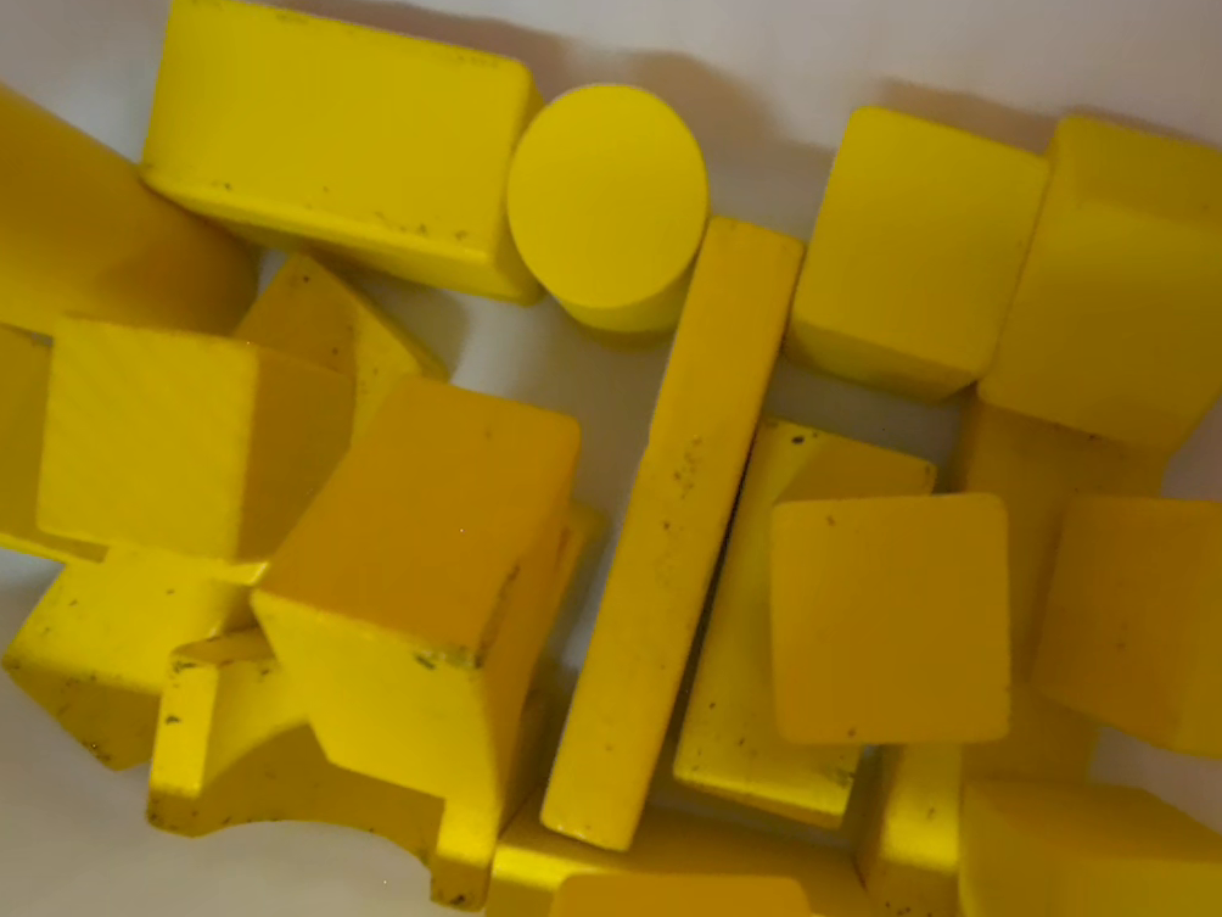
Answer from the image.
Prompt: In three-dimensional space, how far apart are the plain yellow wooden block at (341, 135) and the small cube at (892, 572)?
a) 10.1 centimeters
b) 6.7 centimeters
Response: a

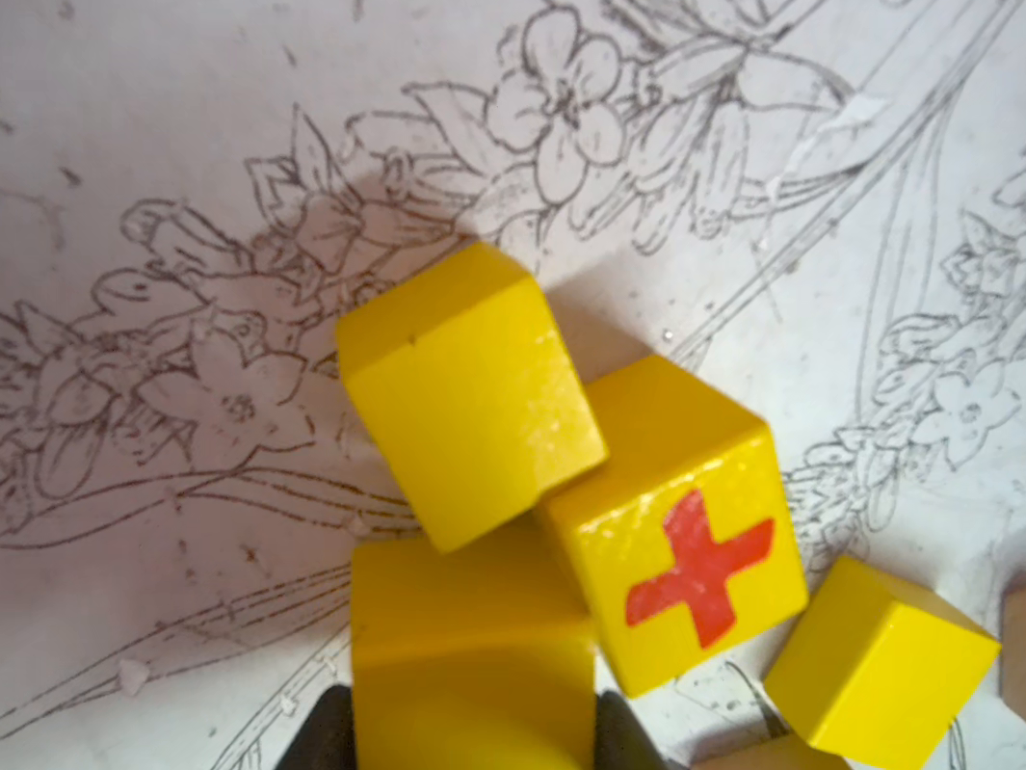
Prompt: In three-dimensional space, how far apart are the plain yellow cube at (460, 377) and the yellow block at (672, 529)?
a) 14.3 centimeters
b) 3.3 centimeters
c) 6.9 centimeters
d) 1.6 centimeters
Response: b

